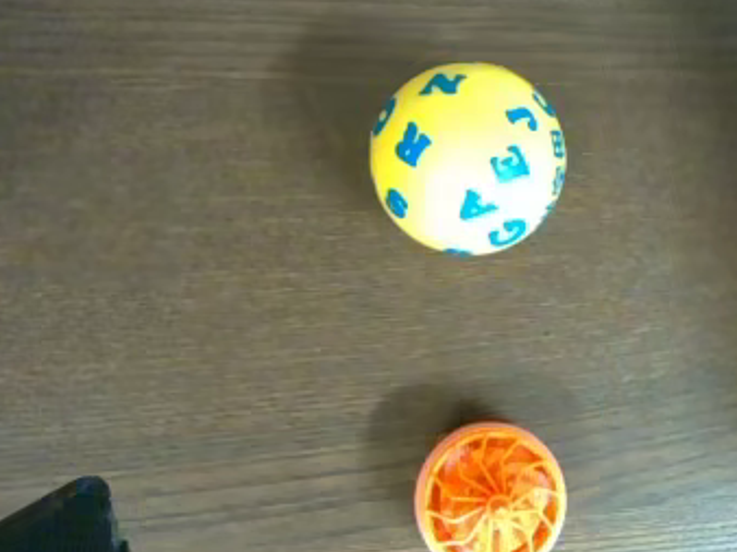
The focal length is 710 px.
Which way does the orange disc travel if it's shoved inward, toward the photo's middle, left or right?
Left
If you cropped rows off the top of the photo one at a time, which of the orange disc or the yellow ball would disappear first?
The yellow ball
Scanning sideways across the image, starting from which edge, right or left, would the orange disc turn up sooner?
Right
